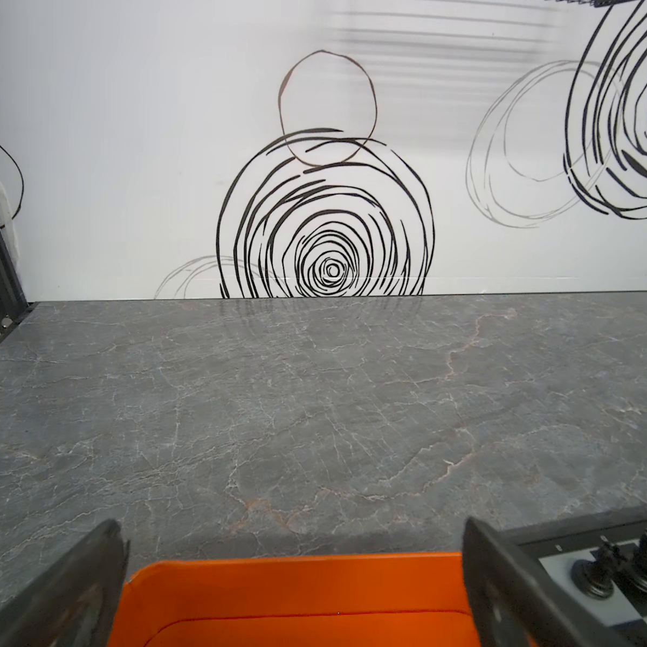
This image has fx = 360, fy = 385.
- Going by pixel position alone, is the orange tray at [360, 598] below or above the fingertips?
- Below.
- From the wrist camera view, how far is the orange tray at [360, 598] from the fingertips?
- Approx. 11.3 cm.
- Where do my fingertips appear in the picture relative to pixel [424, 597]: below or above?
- Above.
